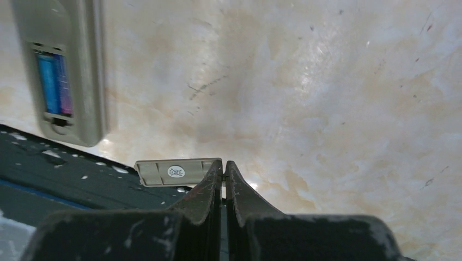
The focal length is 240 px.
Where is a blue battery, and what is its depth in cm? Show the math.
Location: (47, 67)
Opposite edges: (45, 55), (54, 113)
Span in the image = sqrt((54 - 45)^2 + (113 - 55)^2) = 59 px
Physical span: about 4.1 cm
Distance from the camera = focal length * physical span / span in the image = 240 * 4.1 / 59 = 16.7 cm
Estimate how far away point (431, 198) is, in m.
0.197
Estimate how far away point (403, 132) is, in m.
0.173
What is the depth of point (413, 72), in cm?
15.2
